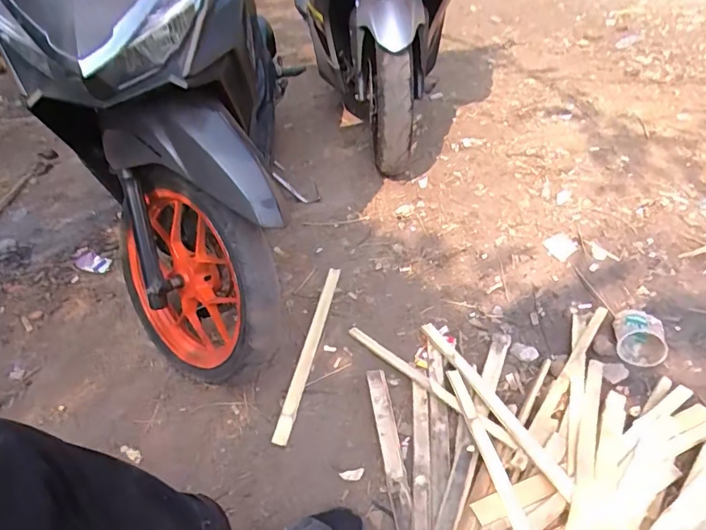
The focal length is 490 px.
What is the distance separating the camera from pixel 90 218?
175.6 centimetres

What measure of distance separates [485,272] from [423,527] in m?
0.73

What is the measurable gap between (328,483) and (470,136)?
1.72 meters

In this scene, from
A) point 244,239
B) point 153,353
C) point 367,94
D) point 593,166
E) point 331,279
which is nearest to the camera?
point 244,239

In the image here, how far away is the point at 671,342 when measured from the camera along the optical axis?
1.11m

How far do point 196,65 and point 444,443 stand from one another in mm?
959

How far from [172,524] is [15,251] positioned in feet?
4.63

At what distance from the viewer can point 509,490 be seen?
803 mm

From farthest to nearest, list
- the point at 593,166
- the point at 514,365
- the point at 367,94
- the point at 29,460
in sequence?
the point at 367,94 → the point at 593,166 → the point at 514,365 → the point at 29,460

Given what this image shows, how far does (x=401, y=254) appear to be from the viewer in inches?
56.24

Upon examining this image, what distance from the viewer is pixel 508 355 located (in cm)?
107.2

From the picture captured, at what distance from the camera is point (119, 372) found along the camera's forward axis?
1156mm

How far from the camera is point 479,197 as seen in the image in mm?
1696

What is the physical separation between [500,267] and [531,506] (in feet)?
2.34

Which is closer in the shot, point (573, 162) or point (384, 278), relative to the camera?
point (384, 278)

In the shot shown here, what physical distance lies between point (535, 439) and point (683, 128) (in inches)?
72.37

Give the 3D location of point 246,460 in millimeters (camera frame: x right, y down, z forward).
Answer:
(-207, 381, 945)

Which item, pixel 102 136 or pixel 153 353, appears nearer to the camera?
pixel 102 136

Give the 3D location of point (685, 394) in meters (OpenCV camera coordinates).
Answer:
(0.656, 0.256, 0.957)

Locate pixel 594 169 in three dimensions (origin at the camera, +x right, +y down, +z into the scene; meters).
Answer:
(0.899, -0.357, 1.809)

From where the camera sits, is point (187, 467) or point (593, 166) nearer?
point (187, 467)

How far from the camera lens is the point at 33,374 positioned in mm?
1196

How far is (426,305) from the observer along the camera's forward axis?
48.94 inches
